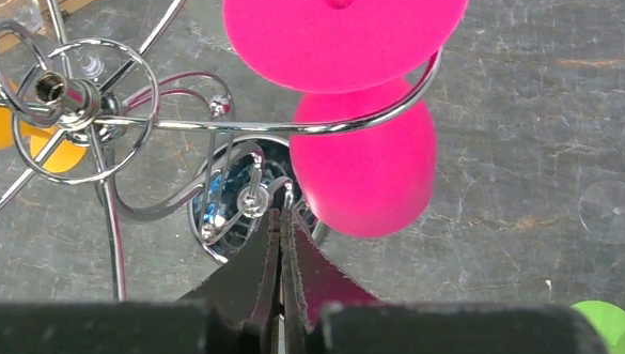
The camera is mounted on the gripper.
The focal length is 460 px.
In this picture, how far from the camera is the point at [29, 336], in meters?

about 0.032 m

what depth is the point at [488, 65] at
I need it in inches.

about 18.9 in

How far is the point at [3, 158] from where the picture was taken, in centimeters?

about 51.7 cm

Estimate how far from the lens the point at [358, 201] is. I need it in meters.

about 0.229 m

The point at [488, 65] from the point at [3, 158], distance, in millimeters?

about 552 mm

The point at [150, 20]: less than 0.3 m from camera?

no

